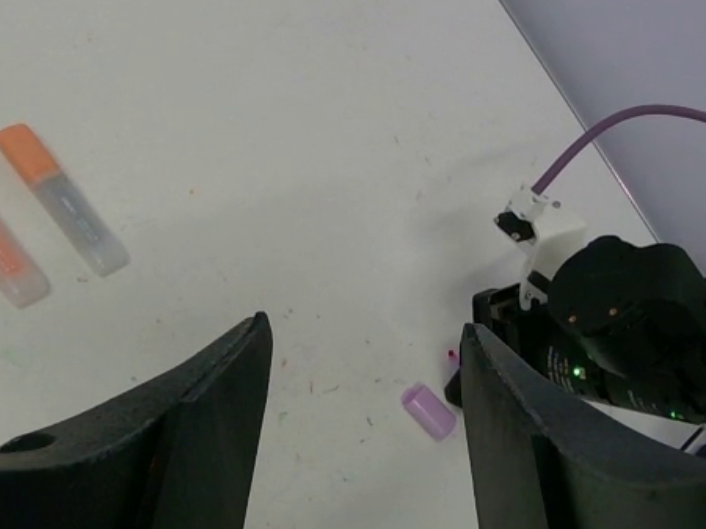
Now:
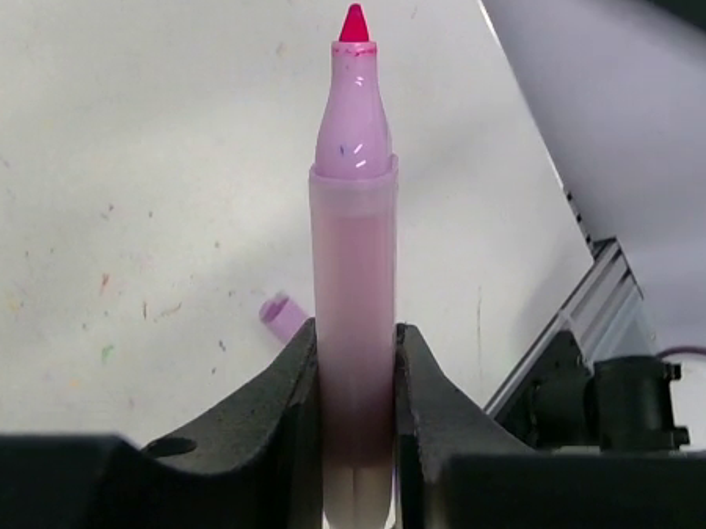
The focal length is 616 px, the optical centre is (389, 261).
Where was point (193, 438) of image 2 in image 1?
on the gripper
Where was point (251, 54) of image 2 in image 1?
[396, 200]
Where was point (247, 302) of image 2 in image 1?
[390, 388]
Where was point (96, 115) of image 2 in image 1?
[283, 246]
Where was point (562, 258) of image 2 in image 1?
hidden
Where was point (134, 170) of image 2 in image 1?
[307, 284]
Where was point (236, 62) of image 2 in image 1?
[384, 206]
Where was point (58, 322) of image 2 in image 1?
hidden
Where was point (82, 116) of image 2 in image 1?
[274, 248]
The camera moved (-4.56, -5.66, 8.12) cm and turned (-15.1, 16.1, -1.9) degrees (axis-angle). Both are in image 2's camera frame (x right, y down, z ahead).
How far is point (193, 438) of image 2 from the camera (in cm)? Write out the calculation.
Match in image 1: it moves with the camera, so can't triangulate
Estimated depth ≈ 7.8 cm
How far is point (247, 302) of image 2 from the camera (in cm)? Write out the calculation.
Match in image 1: (390, 388)
Lens distortion: small
Corrected for the turn = (390, 388) rotated by (15.1, -16.1, 1.9) degrees = (211, 222)
Parallax in y = 222 - 302 = -80 px
Pixels from centre = 222 - 261 = -39 px
Depth = (focal length × move down - pixels from centre × move ahead) / parallax = (616 × (-5.66) - (-39) × 8.12) / (-80) = (-3486.56 - (-316.68)) / (-80) = -3169.88 / (-80) = 39.6 cm
